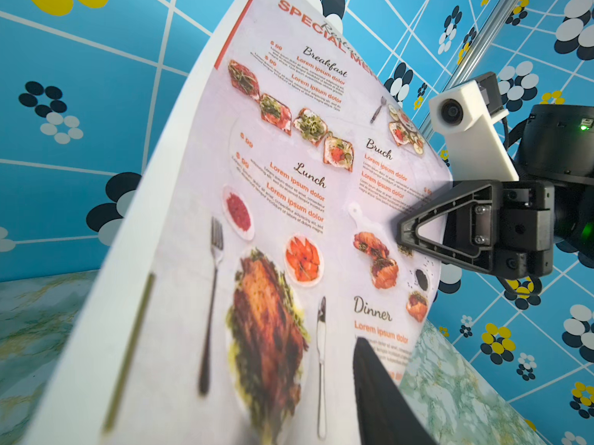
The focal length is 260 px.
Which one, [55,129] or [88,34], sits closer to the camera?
[88,34]

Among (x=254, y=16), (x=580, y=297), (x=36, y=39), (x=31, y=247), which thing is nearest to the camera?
(x=254, y=16)

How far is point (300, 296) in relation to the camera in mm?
135

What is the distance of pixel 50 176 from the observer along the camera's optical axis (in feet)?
1.110

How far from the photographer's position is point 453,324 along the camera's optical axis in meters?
0.798

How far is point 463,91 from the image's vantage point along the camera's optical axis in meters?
0.189

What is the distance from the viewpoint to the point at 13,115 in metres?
0.283

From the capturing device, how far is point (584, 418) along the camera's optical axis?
0.631m

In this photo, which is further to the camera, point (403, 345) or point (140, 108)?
point (140, 108)

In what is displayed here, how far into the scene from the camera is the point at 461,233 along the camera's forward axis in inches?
8.05

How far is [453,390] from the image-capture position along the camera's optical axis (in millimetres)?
624

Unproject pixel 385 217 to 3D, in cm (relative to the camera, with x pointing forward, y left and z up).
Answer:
(19.0, -6.6, 0.4)

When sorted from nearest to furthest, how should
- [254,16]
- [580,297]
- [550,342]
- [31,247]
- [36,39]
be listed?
[254,16] < [36,39] < [31,247] < [580,297] < [550,342]

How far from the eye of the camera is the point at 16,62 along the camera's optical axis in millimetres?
260

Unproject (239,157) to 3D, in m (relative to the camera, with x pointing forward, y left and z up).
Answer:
(0.131, 0.029, 0.032)

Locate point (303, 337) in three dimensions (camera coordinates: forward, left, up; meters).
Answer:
(0.127, -0.004, -0.051)

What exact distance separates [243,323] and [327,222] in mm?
83

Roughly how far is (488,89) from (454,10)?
1.840 feet

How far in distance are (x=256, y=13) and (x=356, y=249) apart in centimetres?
15.8

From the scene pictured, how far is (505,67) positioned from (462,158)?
2.237 ft

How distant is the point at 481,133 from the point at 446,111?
0.032 metres

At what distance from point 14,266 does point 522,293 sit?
104.6 cm
